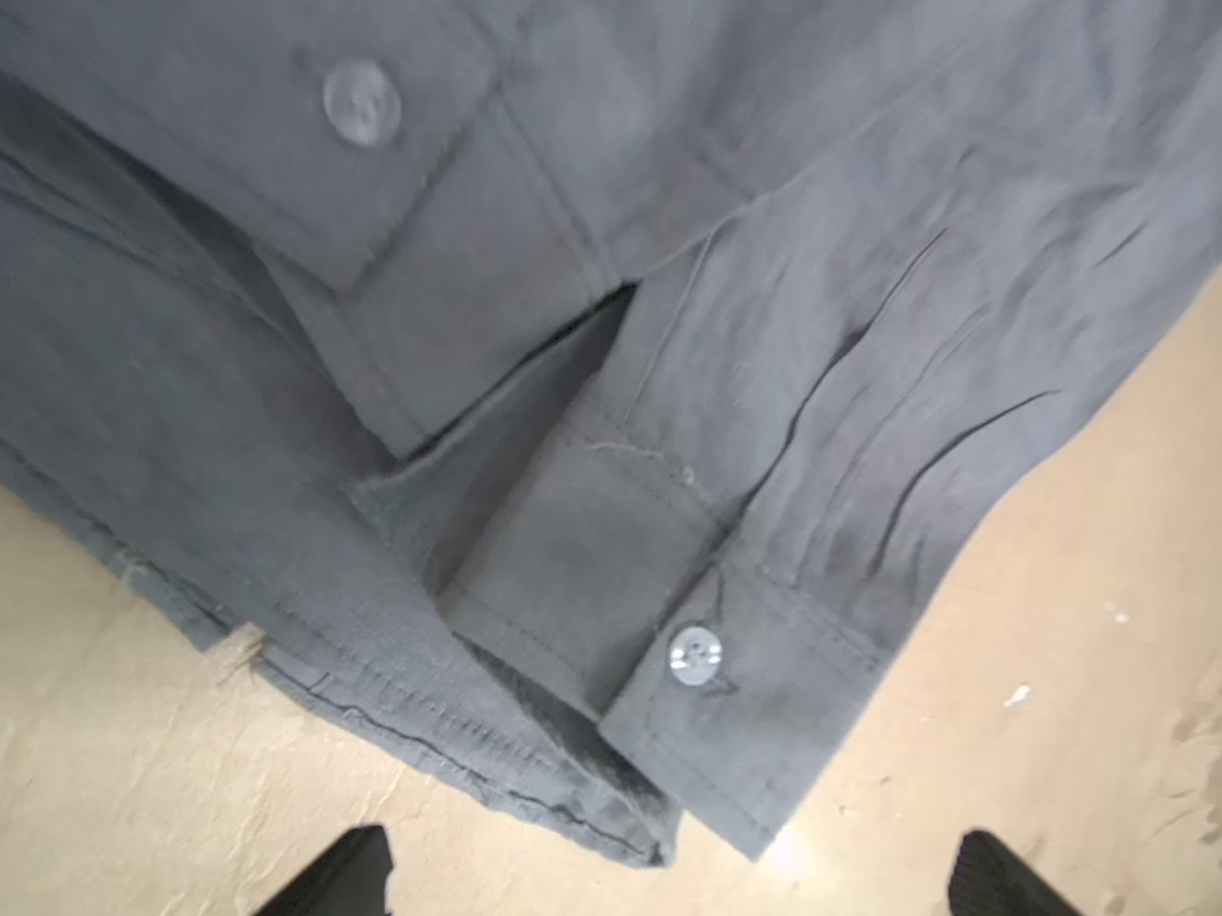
Along the image's vertical axis, the gray shirt at (534, 339) is displaced from the button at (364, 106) in this direction: down.
In order to be centred horizontally, the button would have to be shifted to the right.
